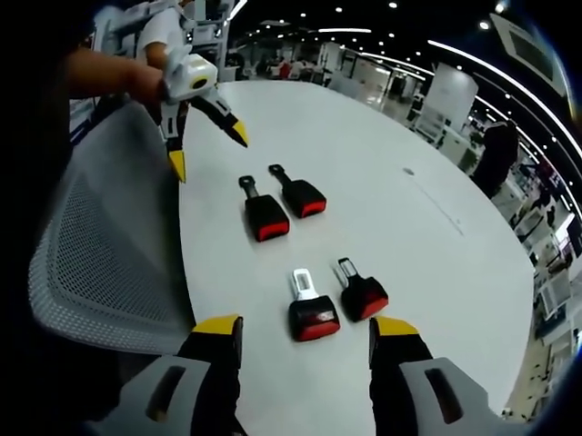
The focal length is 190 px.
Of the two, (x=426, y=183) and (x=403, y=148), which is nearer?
(x=426, y=183)

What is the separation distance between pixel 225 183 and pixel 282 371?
328 millimetres

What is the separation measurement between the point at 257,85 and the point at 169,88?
1277mm

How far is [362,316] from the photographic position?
0.687ft

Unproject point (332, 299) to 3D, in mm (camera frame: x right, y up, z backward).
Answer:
(46, -95, -236)

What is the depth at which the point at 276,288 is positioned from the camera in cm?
23.6

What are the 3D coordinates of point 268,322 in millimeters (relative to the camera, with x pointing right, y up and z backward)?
(-33, -113, -206)

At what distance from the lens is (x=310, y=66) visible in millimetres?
3771

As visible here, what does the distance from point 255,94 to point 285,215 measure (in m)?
0.965

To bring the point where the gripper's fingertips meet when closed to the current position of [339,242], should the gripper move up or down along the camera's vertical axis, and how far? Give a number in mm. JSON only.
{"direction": "up", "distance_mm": 37}

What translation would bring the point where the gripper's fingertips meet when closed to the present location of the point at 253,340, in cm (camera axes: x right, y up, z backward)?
(-5.4, -6.8, -6.3)

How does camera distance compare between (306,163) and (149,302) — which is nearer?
(149,302)

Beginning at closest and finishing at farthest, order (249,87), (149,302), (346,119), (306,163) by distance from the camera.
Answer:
(149,302) → (306,163) → (346,119) → (249,87)

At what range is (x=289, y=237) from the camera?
0.291 meters

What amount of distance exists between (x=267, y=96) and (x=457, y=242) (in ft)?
3.478

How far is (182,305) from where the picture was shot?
205mm

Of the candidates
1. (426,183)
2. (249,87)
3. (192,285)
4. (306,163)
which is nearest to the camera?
(192,285)

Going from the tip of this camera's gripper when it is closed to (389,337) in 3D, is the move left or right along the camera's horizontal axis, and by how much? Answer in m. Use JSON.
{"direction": "right", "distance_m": 0.040}

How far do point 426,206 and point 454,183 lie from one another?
0.357m

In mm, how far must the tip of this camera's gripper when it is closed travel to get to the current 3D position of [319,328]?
83

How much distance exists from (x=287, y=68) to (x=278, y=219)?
558.2cm

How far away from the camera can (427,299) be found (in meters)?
0.249

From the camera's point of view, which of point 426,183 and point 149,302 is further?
point 426,183

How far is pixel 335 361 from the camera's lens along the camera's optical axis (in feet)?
0.599

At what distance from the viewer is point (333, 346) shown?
195 mm

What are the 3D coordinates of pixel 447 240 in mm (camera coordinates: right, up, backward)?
(352, -33, -350)

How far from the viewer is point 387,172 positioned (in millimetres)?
483
